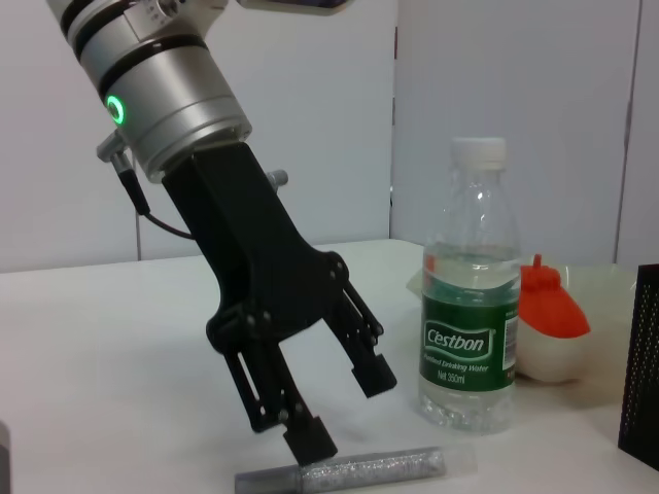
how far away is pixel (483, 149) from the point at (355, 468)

0.187 m or so.

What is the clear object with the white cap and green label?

It is a plastic bottle of Cestbon drinking water.

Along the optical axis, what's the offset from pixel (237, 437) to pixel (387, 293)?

It's 0.323 m farther away.

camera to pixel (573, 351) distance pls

The depth is 0.411 m.

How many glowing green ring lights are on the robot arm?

There is one glowing green ring light.

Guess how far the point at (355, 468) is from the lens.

Somewhere near 0.321 m.

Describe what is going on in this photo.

A silver and black robot gripper reaches down from the upper left over a white surface. Its fingers are just above a clear and grey cylindrical object lying on the surface. To the right are some other items, and pale panels stand behind.

